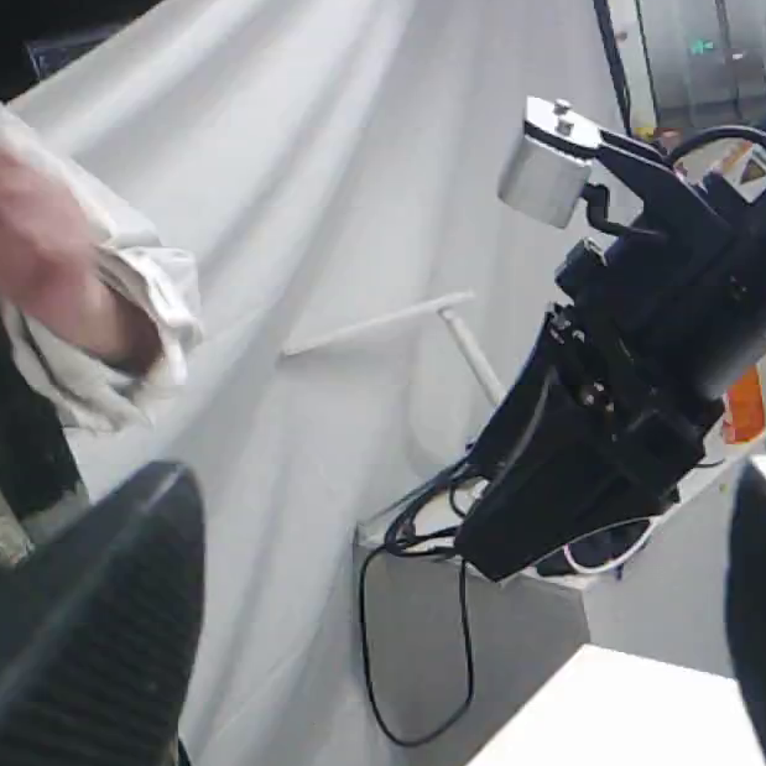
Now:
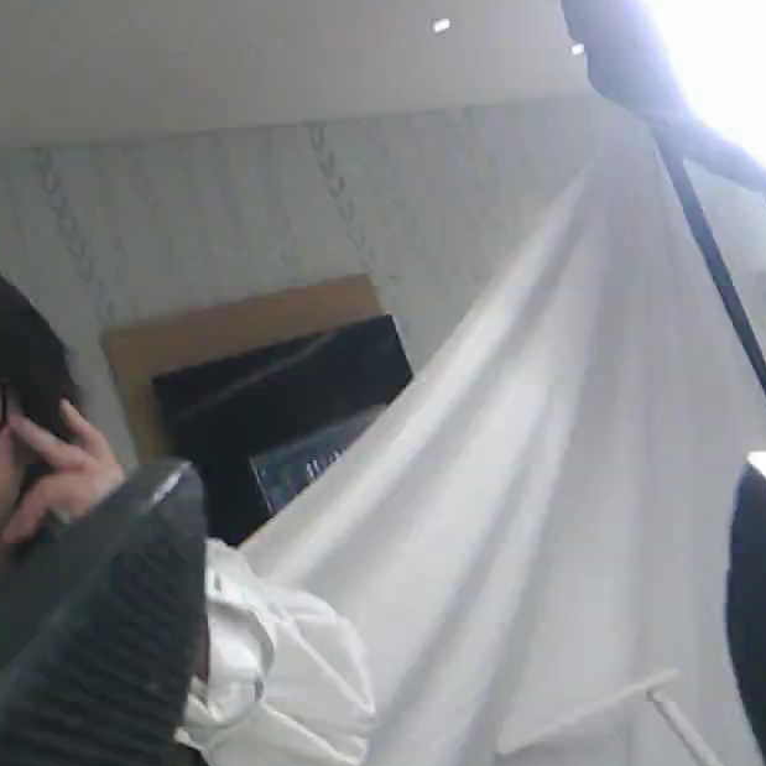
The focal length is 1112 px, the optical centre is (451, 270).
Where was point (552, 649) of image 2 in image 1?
[349, 261]
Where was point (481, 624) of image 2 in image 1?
[281, 227]
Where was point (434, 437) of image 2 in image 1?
[249, 25]
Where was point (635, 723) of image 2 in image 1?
[421, 334]
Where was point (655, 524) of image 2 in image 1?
[468, 154]
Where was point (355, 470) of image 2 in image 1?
[156, 46]
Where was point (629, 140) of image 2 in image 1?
out of view
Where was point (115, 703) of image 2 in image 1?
on the gripper
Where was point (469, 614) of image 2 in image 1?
[269, 216]
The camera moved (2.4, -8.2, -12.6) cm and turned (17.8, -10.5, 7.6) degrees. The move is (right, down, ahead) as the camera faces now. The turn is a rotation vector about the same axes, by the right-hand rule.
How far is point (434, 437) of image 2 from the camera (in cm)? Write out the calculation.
Same point in image 1: (249, 25)
Lens distortion: small
Corrected for the turn = (249, 25) rotated by (-17.8, 10.5, -7.6) degrees = (451, 390)
Parallax in y = 390 − 437 = -47 px
Pixels from centre = 390 − 270 = 120 px
Depth = (focal length × move down − pixels from centre × move ahead) / parallax = (1112 × (-8.2) − 120 × (-12.6)) / (-47) = (-9118.4 − (-1512)) / (-47) = -7606.4 / (-47) = 161.8 cm
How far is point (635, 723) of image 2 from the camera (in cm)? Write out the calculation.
Same point in image 1: (421, 334)
Lens distortion: small
Corrected for the turn = (421, 334) rotated by (-17.8, 10.5, -7.6) degrees = (667, 692)
Parallax in x = 667 − 635 = 32 px
Pixels from centre = 667 − 451 = 216 px
Depth = (focal length × move right − pixels from centre × move ahead) / parallax = (1112 × 2.4 − 216 × (-12.6)) / 32 = (2668.8 − (-2721.6)) / 32 = 5390.4 / 32 = 168.4 cm
